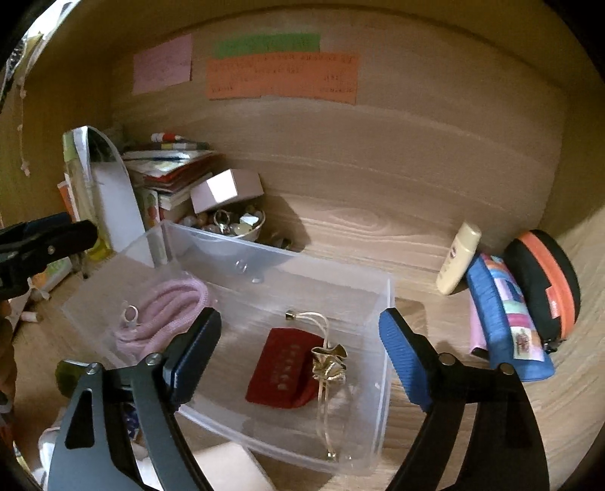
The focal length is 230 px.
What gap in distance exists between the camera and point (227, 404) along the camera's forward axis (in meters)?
0.158

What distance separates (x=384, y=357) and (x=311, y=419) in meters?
0.082

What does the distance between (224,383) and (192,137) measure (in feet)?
1.089

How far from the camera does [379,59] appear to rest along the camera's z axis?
7.38 inches

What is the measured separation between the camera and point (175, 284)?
226mm

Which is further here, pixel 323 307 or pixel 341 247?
pixel 341 247

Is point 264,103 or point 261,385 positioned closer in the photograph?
point 261,385

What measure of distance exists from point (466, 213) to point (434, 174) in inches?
2.90

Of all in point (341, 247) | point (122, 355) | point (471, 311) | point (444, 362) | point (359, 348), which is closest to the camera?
point (444, 362)

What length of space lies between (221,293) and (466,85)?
388 millimetres

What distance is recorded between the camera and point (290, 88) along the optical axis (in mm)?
235

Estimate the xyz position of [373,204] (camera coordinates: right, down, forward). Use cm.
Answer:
(9.8, -6.2, 29.2)

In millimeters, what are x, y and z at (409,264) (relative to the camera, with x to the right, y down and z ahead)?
(164, 18, 319)

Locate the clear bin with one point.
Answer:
(386, 302)

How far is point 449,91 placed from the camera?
0.181 meters

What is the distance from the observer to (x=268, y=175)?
0.309 metres

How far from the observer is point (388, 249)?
1.044ft

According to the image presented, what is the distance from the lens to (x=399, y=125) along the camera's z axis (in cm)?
22.7
